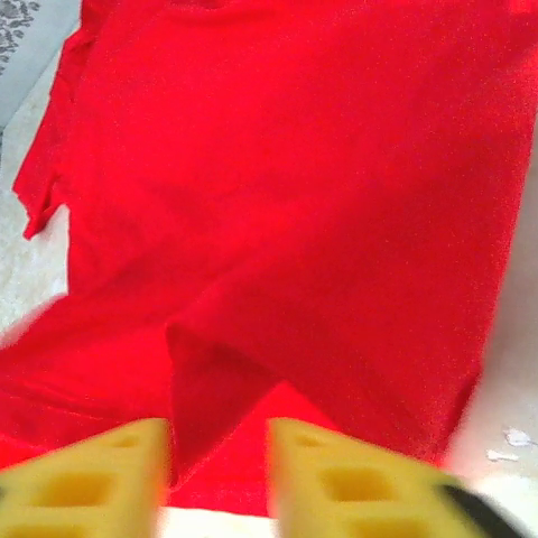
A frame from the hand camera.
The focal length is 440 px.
| the shirt @ (304, 167) vertical alignment error from the tool axis, hand camera | 0.6 inches up |
| the shirt @ (304, 167) left-right offset from the gripper axis | 2.0 inches to the right |
| the shirt @ (304, 167) distance along gripper axis | 7.5 inches |
